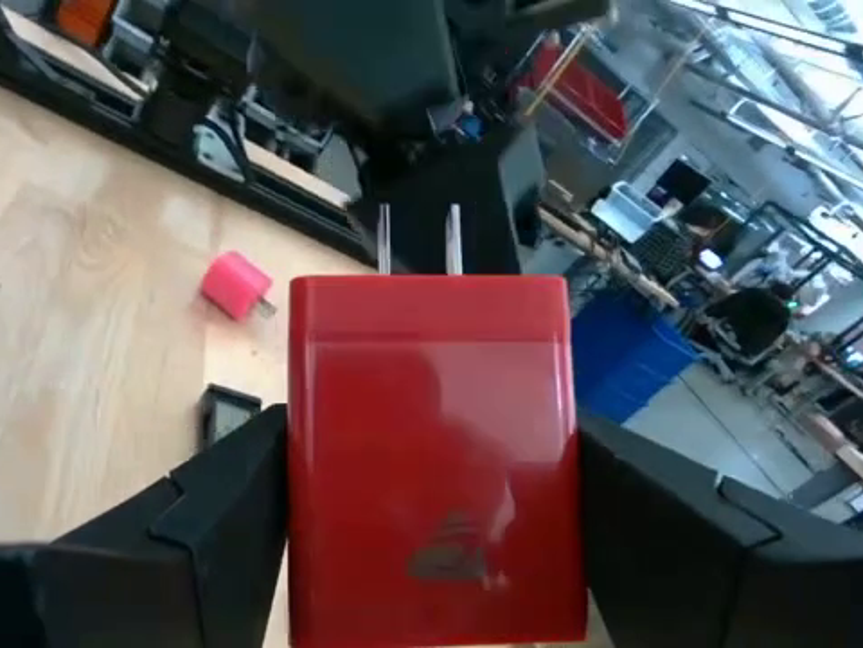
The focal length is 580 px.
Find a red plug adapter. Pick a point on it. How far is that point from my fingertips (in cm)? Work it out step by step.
Where the fingertips would meet: pixel (421, 423), depth ~ 10.9 cm
Red plug adapter: pixel (435, 458), depth ~ 8.2 cm
Ahead = object depth - fingertip depth = 8.2 - 10.9 = -2.7 cm
Right of the fingertips ~ -0.1 cm
Down from the fingertips ~ 0.0 cm
Total distance = sqrt(ahead**2 + right**2 + down**2) = sqrt((-2.7)**2 + (-0.1)**2 + 0.0**2) = 2.7 cm
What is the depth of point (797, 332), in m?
4.955
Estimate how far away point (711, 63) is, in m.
4.804
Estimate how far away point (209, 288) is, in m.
0.420
